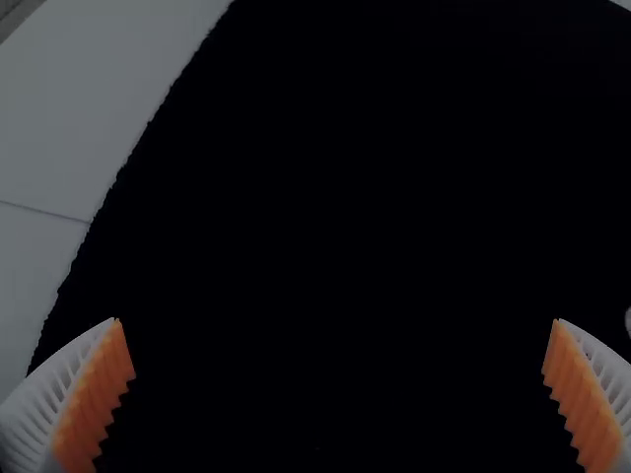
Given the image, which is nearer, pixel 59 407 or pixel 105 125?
pixel 59 407

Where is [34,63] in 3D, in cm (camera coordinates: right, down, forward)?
(-24.2, -14.3, 33.3)

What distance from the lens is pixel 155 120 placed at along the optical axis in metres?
0.294

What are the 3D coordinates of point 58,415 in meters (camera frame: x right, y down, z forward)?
(-0.057, 0.034, 0.089)

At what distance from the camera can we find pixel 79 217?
10.22 inches

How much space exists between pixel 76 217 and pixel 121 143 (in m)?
0.059

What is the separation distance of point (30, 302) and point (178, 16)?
0.271 m

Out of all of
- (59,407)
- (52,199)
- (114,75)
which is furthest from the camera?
(114,75)

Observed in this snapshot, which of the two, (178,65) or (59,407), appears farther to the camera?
(178,65)

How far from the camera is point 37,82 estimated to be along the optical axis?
1.048 feet

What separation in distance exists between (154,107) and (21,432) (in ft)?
0.895

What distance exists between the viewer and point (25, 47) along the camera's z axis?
0.344m

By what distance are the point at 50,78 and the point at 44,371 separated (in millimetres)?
311

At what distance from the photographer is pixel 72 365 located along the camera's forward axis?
0.103 m

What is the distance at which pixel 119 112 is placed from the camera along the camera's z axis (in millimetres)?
310

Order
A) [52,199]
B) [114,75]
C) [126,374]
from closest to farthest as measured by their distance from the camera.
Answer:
[126,374] < [52,199] < [114,75]

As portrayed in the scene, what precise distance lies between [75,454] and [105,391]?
0.070ft

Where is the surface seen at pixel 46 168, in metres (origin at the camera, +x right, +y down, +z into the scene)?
(-0.177, -0.046, 0.275)

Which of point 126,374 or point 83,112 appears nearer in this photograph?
point 126,374

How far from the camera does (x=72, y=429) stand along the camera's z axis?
91mm

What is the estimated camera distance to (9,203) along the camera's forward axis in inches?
10.10

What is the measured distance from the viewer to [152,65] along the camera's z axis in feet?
1.125

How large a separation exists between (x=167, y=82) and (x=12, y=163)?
12.2cm
